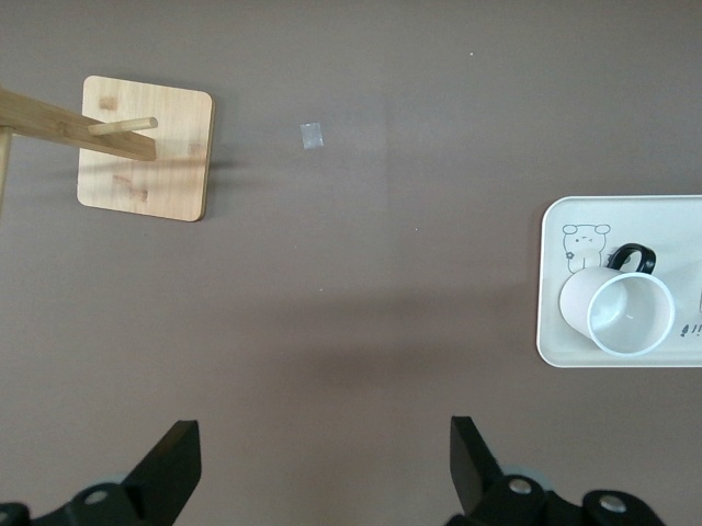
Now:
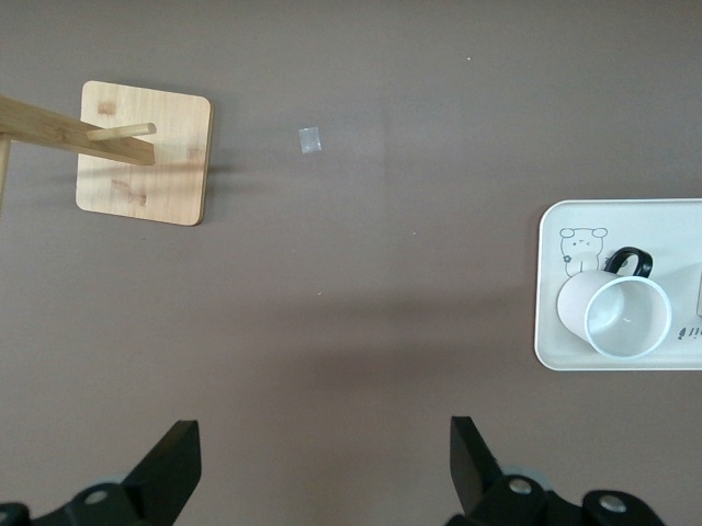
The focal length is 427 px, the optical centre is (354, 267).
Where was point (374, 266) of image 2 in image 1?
[376, 263]
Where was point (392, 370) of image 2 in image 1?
[393, 367]
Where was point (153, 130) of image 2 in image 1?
[154, 125]
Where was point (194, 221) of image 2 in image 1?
[196, 217]
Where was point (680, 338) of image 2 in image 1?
[683, 335]
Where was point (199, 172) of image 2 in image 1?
[200, 167]
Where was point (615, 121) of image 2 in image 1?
[619, 117]
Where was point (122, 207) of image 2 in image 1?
[123, 203]
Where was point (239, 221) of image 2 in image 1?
[241, 217]
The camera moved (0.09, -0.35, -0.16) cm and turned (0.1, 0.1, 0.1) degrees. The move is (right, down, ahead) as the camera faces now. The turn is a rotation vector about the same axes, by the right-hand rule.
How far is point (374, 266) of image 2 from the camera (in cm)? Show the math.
In image 1: (376, 263)
Lens distortion: small
Without the rotation = (376, 263) rotated by (-0.1, -0.1, -0.1) degrees = (375, 264)
Shift in y = 264 - 266 = -2 px, too small to triangulate
Depth by eye ≈ 54.6 cm
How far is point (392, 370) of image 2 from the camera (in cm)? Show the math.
In image 1: (393, 367)
Lens distortion: small
Without the rotation = (393, 367) rotated by (-0.1, -0.1, -0.1) degrees = (392, 368)
Shift in y = 368 - 370 = -2 px, too small to triangulate
Depth by eye ≈ 56.2 cm
